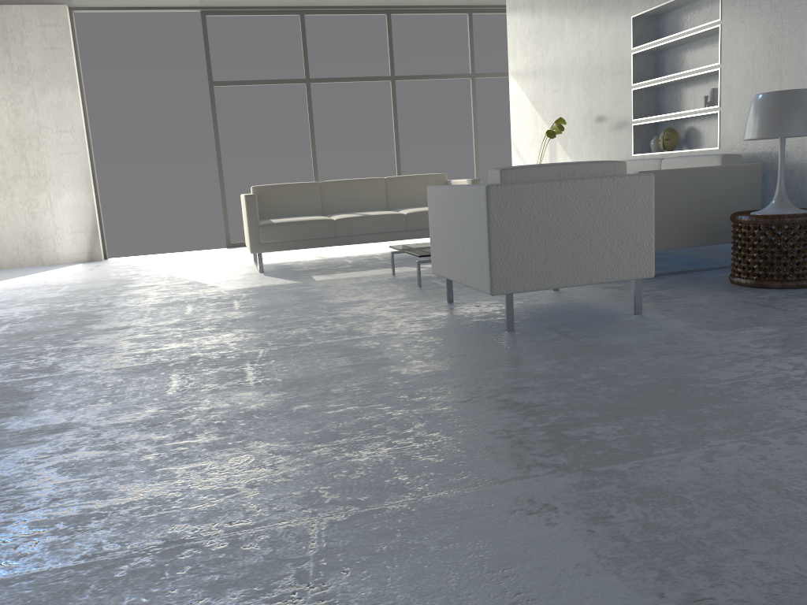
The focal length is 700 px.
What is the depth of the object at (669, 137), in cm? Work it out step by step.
Opposite edges: (669, 126), (669, 151)
Actual span ≈ 17.2 cm
Apparent span = 151 - 126 = 25 px
Distance from the camera = focal length · actual span / apparent span = 700 · 17.2 / 25 = 481.6 cm
